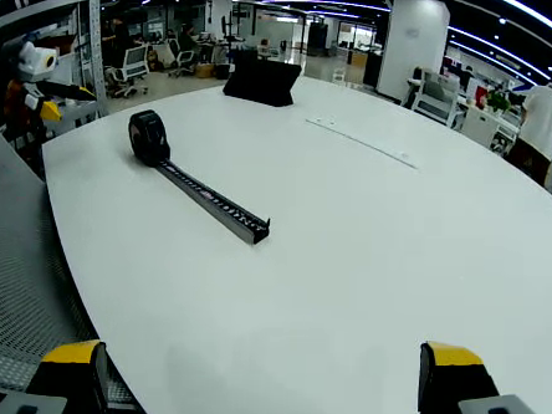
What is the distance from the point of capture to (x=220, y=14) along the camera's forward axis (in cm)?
481.3

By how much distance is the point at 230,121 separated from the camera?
600 millimetres

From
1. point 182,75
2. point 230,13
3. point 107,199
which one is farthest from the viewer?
point 230,13

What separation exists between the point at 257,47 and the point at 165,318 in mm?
5818

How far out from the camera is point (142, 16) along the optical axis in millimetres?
4130

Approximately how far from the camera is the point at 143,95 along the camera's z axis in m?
3.24

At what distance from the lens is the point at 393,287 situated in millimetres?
263

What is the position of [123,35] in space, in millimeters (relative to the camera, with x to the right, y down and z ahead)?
(-2423, -2920, 3140)

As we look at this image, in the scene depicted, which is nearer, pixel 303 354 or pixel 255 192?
pixel 303 354

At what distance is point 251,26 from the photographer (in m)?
4.96

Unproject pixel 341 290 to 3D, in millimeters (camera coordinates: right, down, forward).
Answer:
(68, 84, 254)

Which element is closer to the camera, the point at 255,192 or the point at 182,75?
the point at 255,192

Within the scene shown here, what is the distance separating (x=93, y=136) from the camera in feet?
1.69

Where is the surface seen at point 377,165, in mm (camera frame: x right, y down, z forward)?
(202, -83, 495)

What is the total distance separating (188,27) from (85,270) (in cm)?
633.6

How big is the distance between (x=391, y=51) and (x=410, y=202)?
205.45 inches

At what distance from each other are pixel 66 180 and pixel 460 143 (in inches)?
45.26

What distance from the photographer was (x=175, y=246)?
276 mm

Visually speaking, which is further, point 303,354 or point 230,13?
point 230,13

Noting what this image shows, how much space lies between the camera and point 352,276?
270mm

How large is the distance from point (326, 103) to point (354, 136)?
0.28m

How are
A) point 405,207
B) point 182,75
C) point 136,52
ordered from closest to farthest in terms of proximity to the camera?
1. point 405,207
2. point 136,52
3. point 182,75

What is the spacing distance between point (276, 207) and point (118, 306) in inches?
9.01
